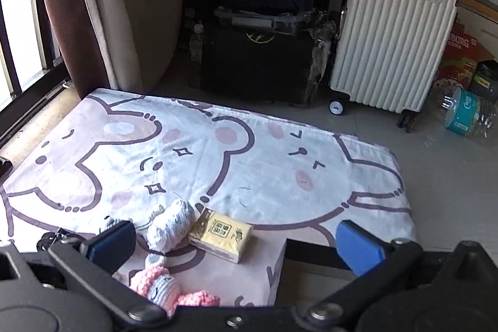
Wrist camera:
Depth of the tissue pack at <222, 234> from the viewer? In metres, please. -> That's 0.398 metres.
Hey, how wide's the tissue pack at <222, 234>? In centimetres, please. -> The tissue pack at <222, 234>: about 7.6 centimetres.
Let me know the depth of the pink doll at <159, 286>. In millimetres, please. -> Depth: 308 millimetres.
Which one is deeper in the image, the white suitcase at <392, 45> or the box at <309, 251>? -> I'd go with the white suitcase.
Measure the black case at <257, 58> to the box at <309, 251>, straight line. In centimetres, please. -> The distance is about 68.8 centimetres.
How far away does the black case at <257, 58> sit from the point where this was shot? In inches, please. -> It's about 36.1 inches away.
